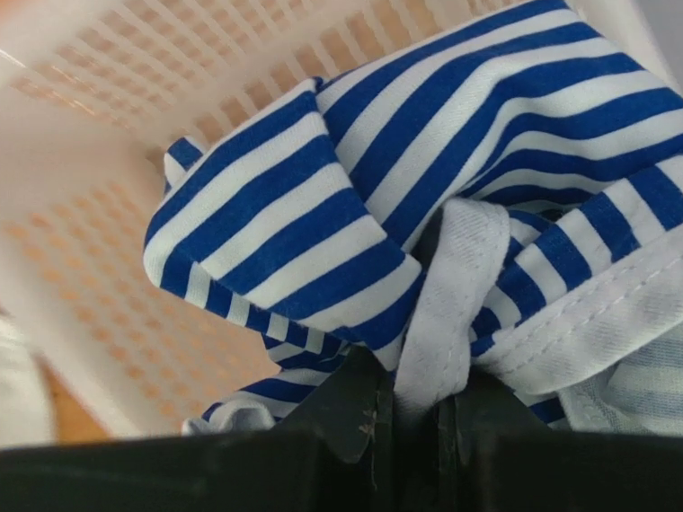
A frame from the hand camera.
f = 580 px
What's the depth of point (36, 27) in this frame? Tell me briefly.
0.22 metres, roughly.
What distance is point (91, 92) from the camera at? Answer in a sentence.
It's 0.26 metres away.
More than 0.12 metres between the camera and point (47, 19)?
Yes.
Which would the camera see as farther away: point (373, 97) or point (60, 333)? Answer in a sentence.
Point (60, 333) is further.
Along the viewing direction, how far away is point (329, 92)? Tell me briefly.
Estimated at 0.11 metres.
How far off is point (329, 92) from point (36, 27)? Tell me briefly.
Just about 0.15 metres.
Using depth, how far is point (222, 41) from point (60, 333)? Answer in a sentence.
It comes to 0.15 metres.
